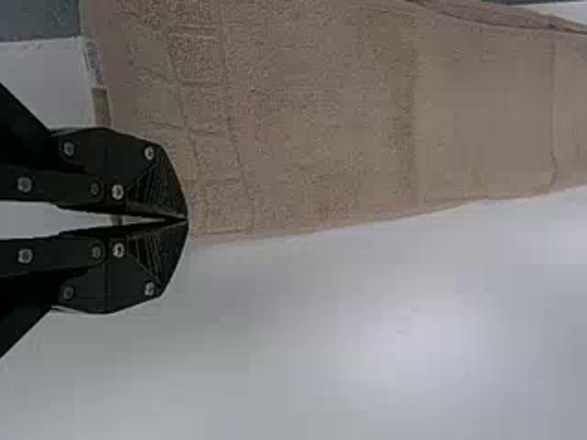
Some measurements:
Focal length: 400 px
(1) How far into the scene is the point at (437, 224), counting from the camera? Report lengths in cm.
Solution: 34.0 cm
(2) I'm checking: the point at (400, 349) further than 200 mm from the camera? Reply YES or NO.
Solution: YES
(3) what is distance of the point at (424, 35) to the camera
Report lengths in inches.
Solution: 12.0 in
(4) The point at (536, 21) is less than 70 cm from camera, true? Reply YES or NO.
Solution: YES
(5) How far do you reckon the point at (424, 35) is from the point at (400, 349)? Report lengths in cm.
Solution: 25.9 cm
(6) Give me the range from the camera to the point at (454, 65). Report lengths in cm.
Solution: 32.5 cm
